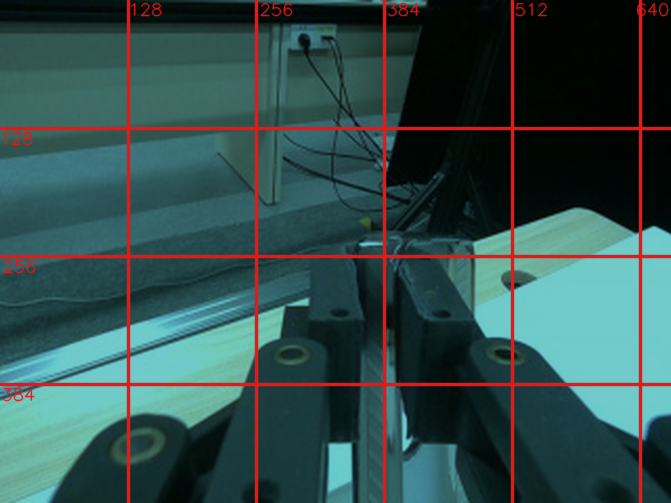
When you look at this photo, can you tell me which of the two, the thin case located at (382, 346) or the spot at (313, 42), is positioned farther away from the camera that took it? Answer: That's the spot at (313, 42).
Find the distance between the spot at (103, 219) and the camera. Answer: Roughly 5.3 ft.
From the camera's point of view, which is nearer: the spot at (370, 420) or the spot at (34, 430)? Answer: The spot at (370, 420) is closer.
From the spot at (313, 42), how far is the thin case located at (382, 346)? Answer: About 5.0 ft.
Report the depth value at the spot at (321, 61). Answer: The camera is 4.9 ft from the spot at (321, 61).
